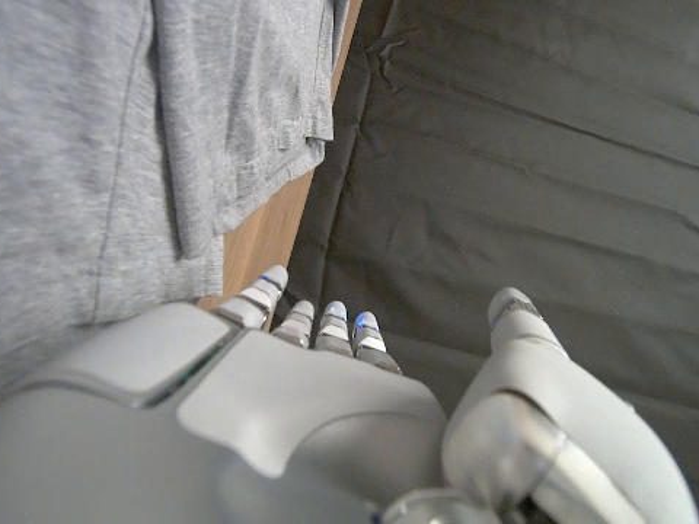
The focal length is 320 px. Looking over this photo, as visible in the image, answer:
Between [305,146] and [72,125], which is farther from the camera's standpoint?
[305,146]

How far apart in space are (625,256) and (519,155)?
0.226m

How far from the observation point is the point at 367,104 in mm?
514

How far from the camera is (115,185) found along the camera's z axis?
0.381 ft

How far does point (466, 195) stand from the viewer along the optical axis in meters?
0.496

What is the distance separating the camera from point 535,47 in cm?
52.5

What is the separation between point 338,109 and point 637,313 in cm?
55.7

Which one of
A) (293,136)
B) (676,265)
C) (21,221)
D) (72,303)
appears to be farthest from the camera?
(676,265)

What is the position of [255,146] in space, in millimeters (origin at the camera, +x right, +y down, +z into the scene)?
(-57, -66, 205)

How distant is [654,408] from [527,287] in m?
0.268

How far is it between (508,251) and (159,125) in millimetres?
482

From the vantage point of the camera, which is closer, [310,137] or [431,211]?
[310,137]

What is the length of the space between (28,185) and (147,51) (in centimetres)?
5.6

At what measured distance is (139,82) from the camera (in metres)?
0.114

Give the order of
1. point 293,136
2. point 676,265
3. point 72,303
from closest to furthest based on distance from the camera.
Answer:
1. point 72,303
2. point 293,136
3. point 676,265

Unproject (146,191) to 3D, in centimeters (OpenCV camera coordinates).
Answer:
(-7.9, -2.6, 13.3)

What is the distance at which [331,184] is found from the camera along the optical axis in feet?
1.638

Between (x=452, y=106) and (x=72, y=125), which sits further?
(x=452, y=106)

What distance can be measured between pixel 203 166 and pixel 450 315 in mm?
409

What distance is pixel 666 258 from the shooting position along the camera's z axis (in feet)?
1.600

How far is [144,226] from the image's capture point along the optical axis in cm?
13.7

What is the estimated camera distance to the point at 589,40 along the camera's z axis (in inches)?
20.69

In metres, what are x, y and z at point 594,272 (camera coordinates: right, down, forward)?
(0.388, 0.016, 0.486)
